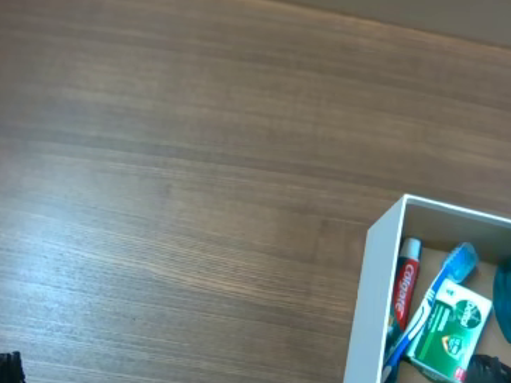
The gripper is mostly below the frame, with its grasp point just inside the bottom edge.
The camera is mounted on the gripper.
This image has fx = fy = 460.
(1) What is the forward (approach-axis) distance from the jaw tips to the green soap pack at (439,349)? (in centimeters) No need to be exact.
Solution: 25 cm
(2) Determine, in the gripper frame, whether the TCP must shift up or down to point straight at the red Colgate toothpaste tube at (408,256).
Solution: down
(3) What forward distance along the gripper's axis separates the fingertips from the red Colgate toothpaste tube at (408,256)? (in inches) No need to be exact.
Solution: 13 in
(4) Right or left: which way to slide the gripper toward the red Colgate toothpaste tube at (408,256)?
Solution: right
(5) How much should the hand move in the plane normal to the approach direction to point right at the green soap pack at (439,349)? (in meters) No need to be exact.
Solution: 0.18 m to the right / 0.22 m down
